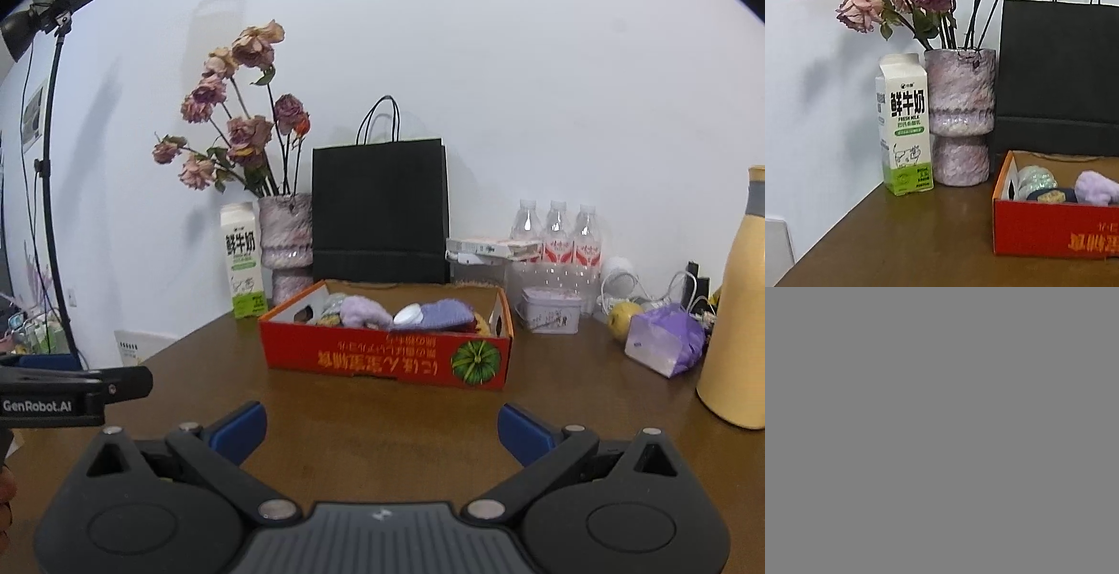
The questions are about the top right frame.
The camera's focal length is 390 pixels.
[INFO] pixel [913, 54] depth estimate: 25.5 in
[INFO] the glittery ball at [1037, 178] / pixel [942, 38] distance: 10.8 in
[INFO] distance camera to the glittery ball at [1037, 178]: 22.1 in
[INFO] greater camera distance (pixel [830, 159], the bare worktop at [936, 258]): pixel [830, 159]
